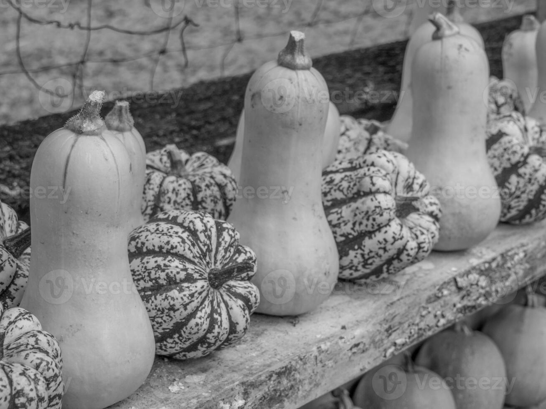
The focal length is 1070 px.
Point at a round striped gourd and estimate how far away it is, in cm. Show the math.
Location: (193, 281)
Endpoints: (170, 210), (215, 349)
Size in pixels = √((215 − 170)² + (349 − 210)²) = 146 px
Actual size ≈ 11.5 cm
Depth = focal length × actual size ÷ size in pixels = 1070 × 11.5 ÷ 146 = 84.3 cm
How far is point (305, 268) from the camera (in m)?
0.912
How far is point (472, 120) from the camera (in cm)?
104.3
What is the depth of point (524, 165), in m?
1.108
